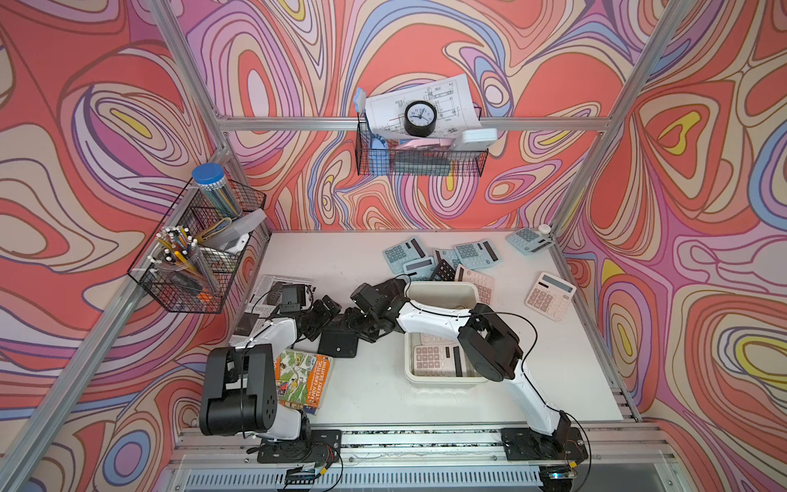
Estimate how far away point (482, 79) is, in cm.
84.9
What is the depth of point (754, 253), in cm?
55.9
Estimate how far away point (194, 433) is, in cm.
78.4
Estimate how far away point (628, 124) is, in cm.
86.7
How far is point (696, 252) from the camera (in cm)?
66.6
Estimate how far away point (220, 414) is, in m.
0.435
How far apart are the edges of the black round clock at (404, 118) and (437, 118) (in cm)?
8.6
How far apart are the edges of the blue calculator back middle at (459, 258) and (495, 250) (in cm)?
14.6
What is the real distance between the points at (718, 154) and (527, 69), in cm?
47.6
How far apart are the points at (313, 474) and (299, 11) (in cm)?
111.5
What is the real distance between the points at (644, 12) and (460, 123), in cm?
48.7
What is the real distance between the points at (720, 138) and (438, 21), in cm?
67.0
